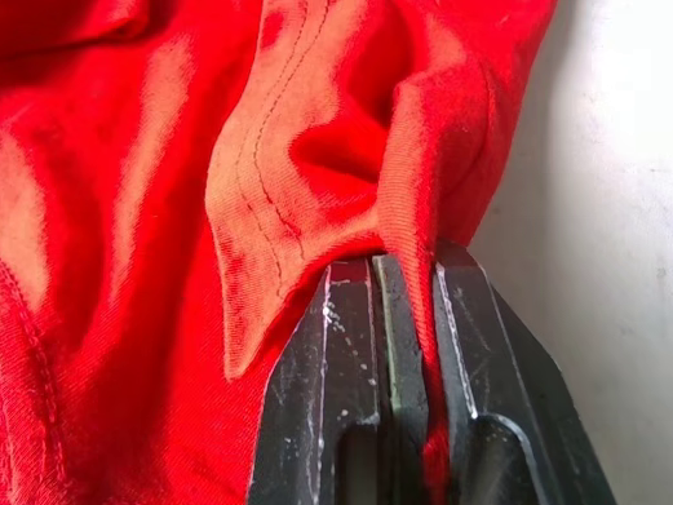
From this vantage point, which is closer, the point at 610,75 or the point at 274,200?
the point at 274,200

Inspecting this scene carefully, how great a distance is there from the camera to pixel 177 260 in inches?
4.21

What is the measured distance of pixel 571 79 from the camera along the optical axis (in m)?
0.166

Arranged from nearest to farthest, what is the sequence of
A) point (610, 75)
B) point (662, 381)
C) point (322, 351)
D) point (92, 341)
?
1. point (322, 351)
2. point (92, 341)
3. point (662, 381)
4. point (610, 75)

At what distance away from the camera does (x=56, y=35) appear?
0.142 m

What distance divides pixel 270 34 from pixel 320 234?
7.2 cm

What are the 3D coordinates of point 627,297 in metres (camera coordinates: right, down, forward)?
(0.073, 0.011, 0.126)

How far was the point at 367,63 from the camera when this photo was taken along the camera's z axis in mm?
114

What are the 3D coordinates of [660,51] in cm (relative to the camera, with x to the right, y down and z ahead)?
(11.8, -7.3, 17.8)

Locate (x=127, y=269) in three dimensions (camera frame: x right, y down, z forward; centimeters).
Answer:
(-4.1, 0.3, 10.2)

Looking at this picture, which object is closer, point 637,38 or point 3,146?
point 3,146

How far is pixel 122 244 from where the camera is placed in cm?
10.5

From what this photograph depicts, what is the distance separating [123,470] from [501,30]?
0.490 ft

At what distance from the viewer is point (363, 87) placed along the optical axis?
111 millimetres

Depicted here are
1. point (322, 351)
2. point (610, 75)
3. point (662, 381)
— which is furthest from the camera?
point (610, 75)

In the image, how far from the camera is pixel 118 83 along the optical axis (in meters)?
0.136

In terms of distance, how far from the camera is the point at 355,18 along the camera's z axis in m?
0.120

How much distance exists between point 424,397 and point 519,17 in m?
0.139

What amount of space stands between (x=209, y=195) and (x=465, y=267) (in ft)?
0.185

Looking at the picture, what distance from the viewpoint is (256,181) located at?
100 millimetres

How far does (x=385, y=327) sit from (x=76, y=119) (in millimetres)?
103

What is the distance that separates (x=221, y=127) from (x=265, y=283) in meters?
0.051

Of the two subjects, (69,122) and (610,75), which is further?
(610,75)
